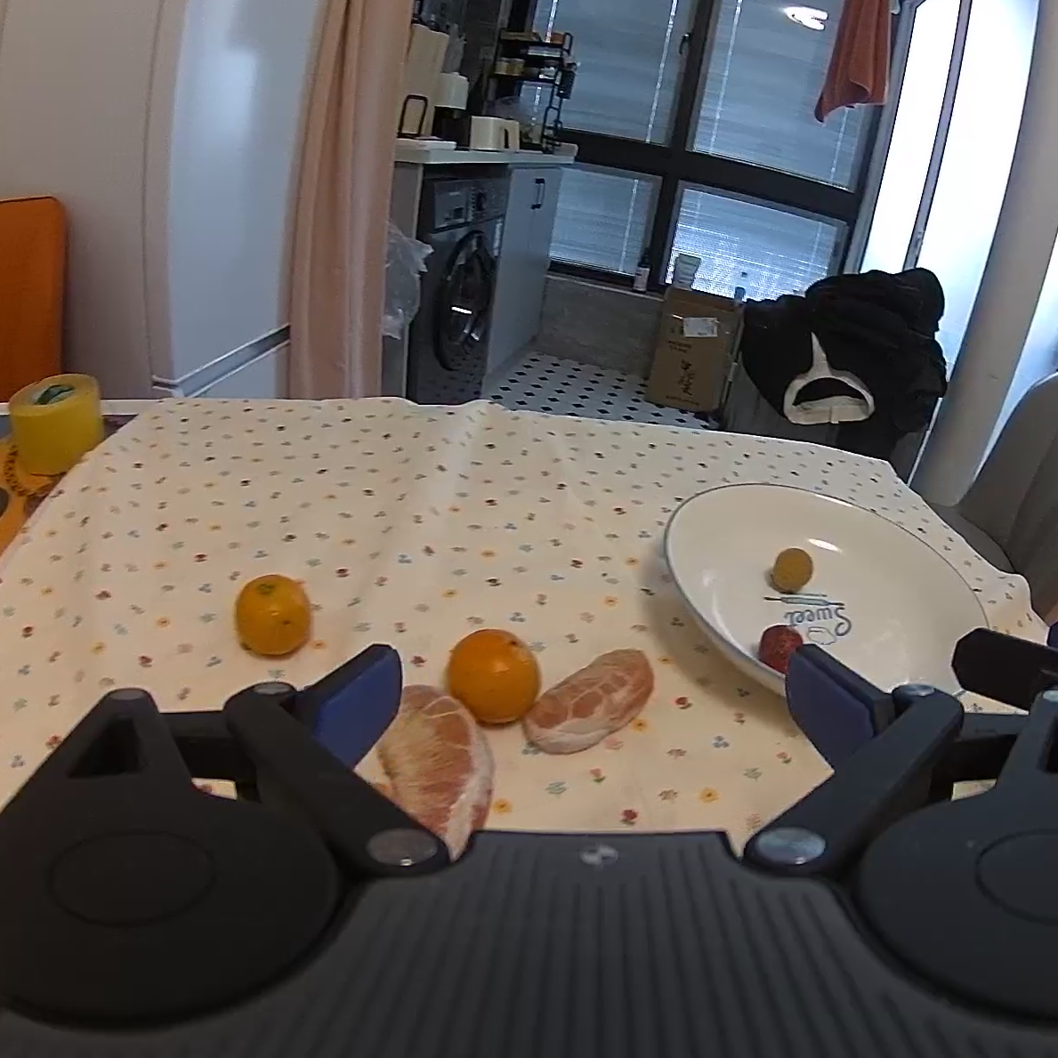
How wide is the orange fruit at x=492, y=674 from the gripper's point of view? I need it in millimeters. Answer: 41 millimeters
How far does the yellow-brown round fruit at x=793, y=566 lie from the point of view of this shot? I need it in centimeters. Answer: 39.7 centimeters
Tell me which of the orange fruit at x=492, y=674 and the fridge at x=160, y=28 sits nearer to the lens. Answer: the orange fruit
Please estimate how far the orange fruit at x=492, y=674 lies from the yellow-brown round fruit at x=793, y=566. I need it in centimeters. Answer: 21.0 centimeters
